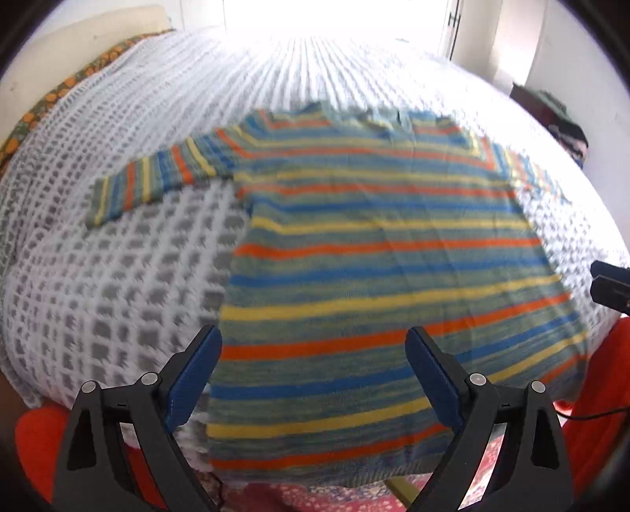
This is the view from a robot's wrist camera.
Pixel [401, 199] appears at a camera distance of 24.3 centimeters.
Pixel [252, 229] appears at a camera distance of 20.7 centimeters.
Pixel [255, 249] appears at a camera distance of 19.8 centimeters.
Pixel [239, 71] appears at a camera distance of 51.2 centimeters.
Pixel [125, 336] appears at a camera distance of 16.0 centimeters.
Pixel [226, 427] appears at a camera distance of 12.6 centimeters.
